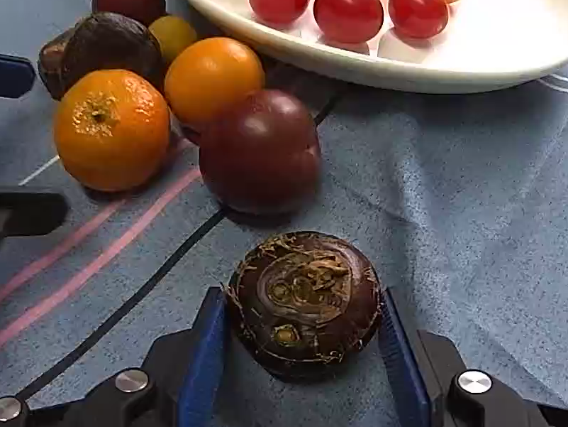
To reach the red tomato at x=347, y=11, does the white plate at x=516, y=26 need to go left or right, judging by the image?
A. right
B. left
B. left
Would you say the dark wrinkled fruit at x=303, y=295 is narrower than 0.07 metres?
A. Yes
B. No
A. Yes
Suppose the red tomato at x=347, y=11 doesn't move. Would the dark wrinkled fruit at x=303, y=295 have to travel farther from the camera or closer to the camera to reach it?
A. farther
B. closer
A. farther
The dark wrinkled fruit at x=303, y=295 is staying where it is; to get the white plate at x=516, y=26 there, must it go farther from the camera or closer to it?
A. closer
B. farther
A. closer
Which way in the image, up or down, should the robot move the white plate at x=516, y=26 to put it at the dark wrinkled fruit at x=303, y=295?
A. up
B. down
B. down
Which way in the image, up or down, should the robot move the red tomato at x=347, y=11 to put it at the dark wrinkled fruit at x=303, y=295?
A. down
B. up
A. down
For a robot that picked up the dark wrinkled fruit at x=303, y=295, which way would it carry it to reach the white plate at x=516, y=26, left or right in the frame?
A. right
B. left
A. right
